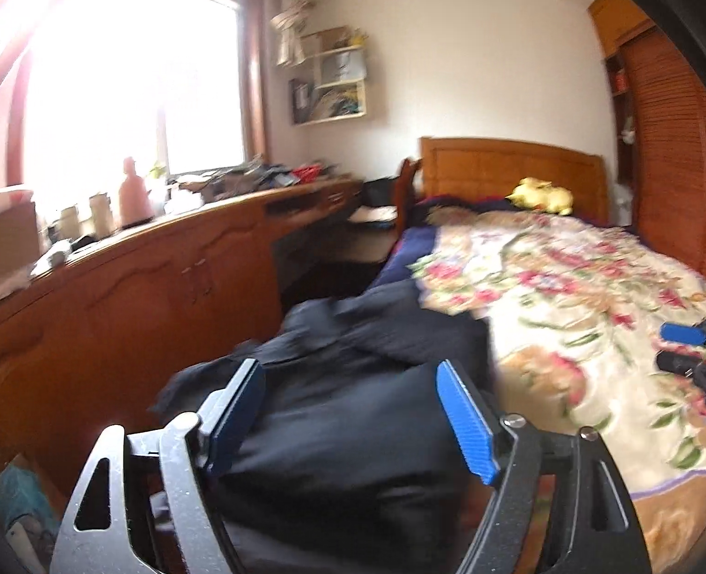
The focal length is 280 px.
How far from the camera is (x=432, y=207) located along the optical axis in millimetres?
1565

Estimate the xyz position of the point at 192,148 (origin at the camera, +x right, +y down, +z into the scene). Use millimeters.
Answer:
(-796, -695, 1138)

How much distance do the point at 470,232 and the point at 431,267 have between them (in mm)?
527

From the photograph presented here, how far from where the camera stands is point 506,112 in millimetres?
1469

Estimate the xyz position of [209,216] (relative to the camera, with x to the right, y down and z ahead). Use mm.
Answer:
(-406, -202, 716)

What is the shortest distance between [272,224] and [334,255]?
33.4 centimetres

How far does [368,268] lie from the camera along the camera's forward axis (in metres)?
1.160

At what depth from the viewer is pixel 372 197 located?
1836mm

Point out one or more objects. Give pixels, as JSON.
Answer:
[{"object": "black garment", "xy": [358, 398]}]

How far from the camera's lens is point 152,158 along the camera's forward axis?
2.964 ft

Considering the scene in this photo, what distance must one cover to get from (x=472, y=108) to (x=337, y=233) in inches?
51.20

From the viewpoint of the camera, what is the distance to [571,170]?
1.386 meters

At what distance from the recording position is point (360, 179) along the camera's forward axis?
192.7 cm

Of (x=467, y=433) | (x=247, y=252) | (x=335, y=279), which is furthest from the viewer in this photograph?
(x=335, y=279)

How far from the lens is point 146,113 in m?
0.807

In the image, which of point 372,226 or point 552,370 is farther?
point 372,226

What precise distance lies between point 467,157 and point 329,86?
1056mm
